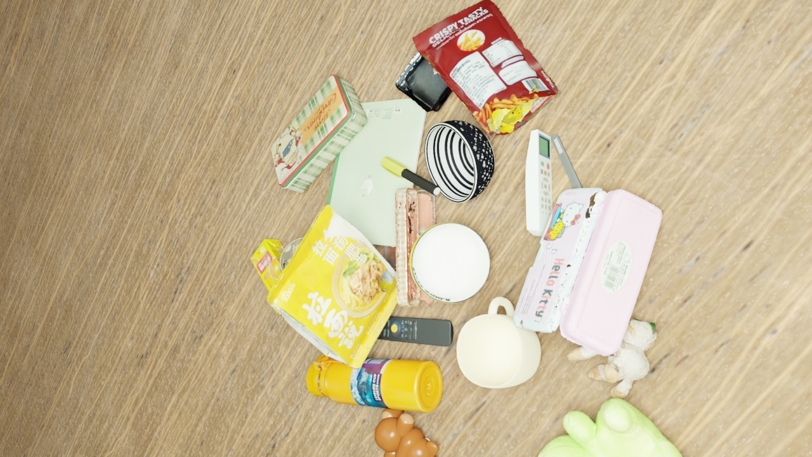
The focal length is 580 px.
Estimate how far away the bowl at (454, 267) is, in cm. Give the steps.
Opposite edges: (409, 263), (490, 263)
Real size ~ 12.0 cm
Apparent size = 490 - 409 = 81 px
Distance = focal length * real size / apparent size = 580 * 12.0 / 81 = 85.9 cm
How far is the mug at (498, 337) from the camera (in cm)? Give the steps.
Opposite edges: (470, 318), (523, 383)
Real size ~ 11.3 cm
Apparent size = sqrt((523 - 470)**2 + (383 - 318)**2) = 84 px
Distance = focal length * real size / apparent size = 580 * 11.3 / 84 = 78.0 cm
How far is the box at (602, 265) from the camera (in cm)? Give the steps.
Opposite edges: (619, 189), (565, 338)
Real size ~ 19.5 cm
Apparent size = sqrt((619 - 565)**2 + (338 - 189)**2) = 158 px
Distance = focal length * real size / apparent size = 580 * 19.5 / 158 = 71.6 cm
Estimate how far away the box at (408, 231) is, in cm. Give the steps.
Opposite edges: (415, 188), (415, 306)
Real size ~ 18.3 cm
Apparent size = 306 - 188 = 118 px
Distance = focal length * real size / apparent size = 580 * 18.3 / 118 = 89.9 cm
